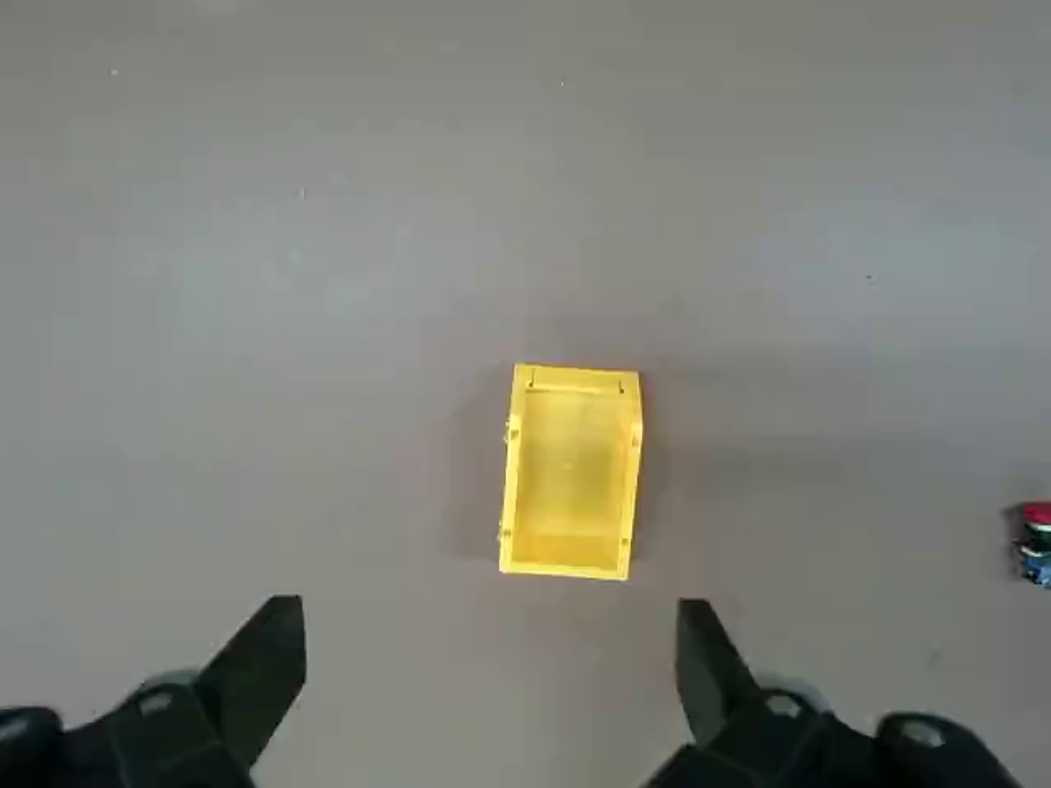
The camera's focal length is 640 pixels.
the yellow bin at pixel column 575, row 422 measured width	11.1 cm
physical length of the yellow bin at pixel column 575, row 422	18.5 cm
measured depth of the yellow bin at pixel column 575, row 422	61.0 cm
